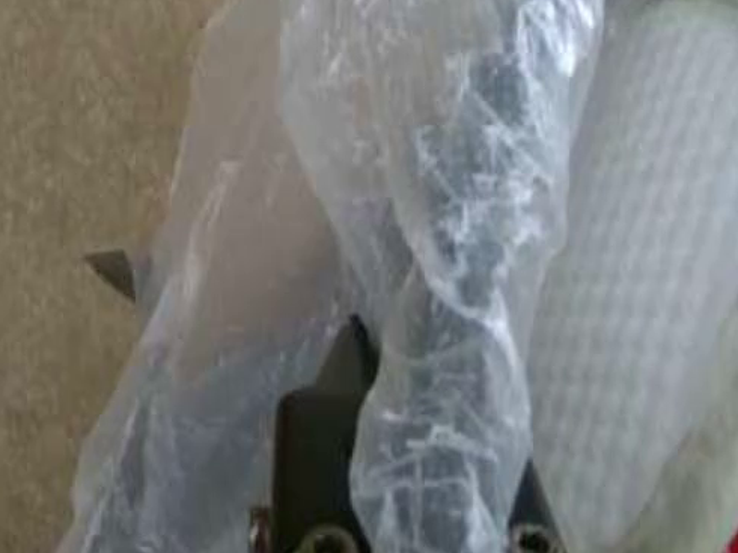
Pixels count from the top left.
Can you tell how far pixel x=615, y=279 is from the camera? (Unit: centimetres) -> Looks like 14.8 cm.
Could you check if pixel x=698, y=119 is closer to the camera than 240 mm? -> Yes
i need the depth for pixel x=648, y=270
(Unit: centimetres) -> Around 14.7 cm.
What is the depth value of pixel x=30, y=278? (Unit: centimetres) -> The depth is 42.6 cm.
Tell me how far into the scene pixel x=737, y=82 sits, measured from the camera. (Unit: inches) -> Its depth is about 6.1 in.
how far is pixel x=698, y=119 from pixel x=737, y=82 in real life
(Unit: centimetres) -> approx 1.0 cm
